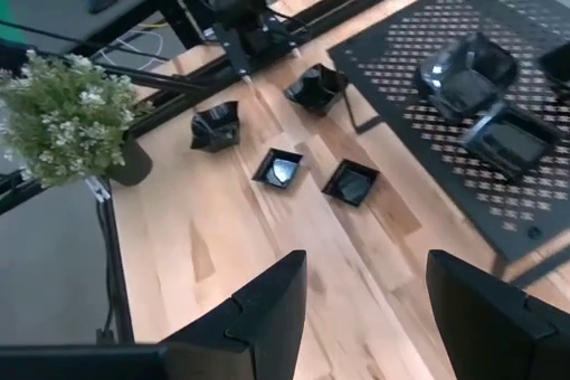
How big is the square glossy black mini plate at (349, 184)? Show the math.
True size ≈ 5.6 cm
Edge pixels: (341, 199), (359, 164)
Size in the image = √((359 − 341)² + (199 − 164)²) = 39 px
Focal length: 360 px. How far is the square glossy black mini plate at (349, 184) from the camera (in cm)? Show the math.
Distance from the camera = focal length × true size ÷ size in the image = 360 × 5.6 ÷ 39 = 51.7 cm
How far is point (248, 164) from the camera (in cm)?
58.4
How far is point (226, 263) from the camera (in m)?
0.504
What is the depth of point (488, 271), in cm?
41.5
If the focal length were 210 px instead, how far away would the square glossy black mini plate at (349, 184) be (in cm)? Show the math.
Distance from the camera = focal length × true size ÷ size in the image = 210 × 5.6 ÷ 39 = 30.2 cm
